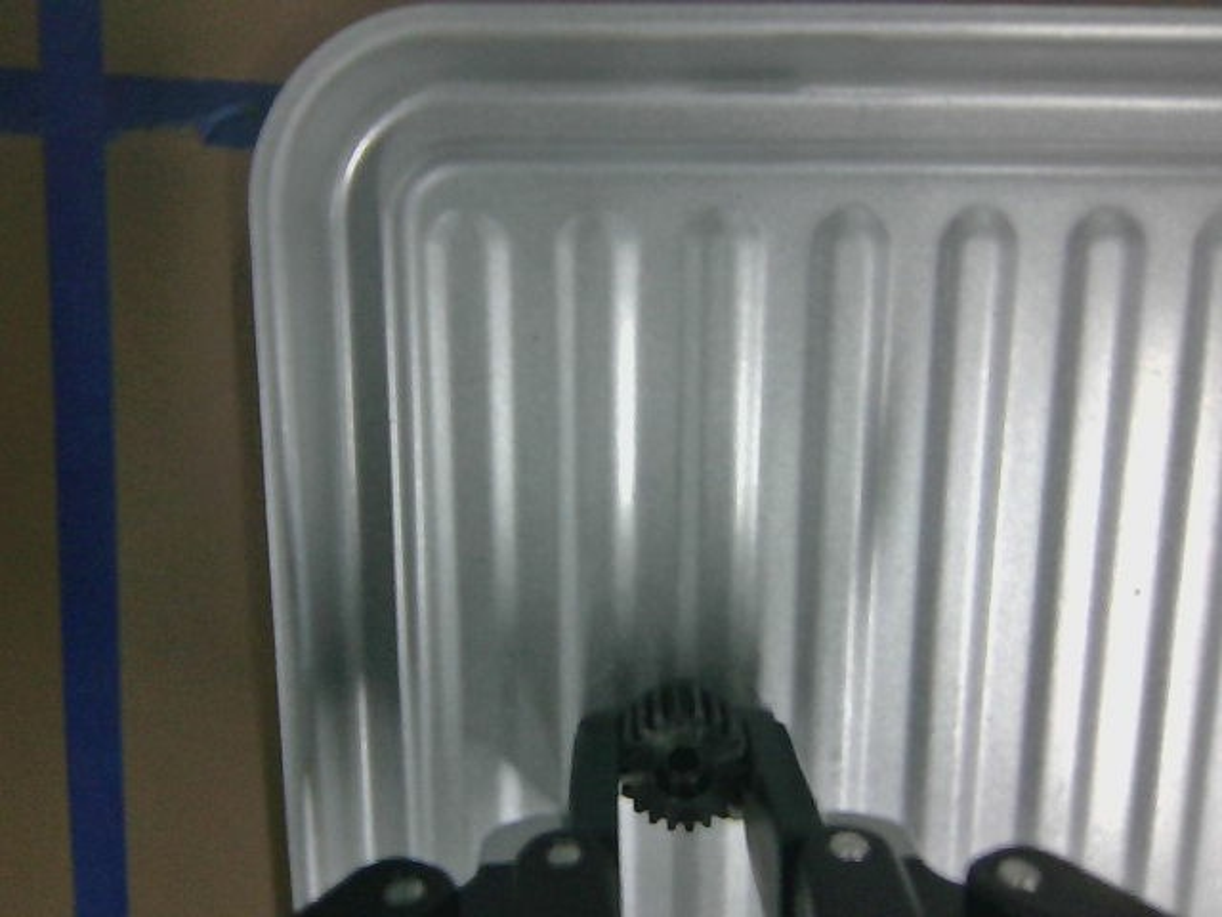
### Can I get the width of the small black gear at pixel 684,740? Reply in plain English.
Around 2.0 cm, I'd say.

